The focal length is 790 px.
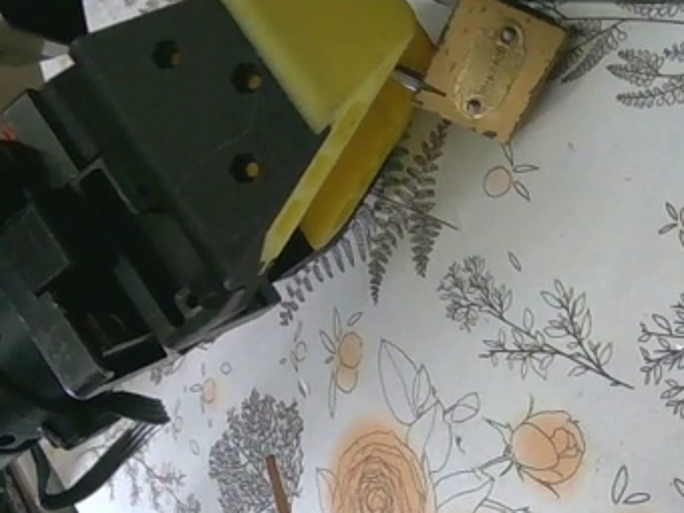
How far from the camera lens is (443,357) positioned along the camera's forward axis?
202 millimetres

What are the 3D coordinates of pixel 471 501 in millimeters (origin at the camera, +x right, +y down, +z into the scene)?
(31, 59, 187)

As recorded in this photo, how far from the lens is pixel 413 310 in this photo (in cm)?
21.3

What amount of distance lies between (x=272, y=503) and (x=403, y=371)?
7.1 centimetres

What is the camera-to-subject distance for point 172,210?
0.16 m

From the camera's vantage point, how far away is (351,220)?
0.24 metres

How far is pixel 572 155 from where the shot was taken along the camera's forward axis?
182mm

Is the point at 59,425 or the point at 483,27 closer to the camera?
the point at 483,27

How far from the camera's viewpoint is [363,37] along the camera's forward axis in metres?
0.16

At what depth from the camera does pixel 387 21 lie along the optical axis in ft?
0.55

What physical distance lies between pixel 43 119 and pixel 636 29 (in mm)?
129

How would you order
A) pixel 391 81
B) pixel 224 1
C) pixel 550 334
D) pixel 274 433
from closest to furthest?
1. pixel 224 1
2. pixel 550 334
3. pixel 391 81
4. pixel 274 433

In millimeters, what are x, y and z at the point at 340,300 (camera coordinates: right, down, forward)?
(0, 14, 238)

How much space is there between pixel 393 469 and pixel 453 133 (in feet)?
0.30

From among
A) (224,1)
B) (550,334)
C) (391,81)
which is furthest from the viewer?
(391,81)

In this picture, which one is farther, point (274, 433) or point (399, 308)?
point (274, 433)

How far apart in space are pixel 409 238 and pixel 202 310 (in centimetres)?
7.6

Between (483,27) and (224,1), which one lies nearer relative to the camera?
(224,1)

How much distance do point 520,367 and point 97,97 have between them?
0.11 metres

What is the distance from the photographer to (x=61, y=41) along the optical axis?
0.20 m

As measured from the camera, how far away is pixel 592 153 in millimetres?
178

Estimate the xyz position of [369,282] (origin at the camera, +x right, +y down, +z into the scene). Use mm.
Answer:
(8, 8, 229)

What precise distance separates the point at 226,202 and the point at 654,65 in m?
0.09
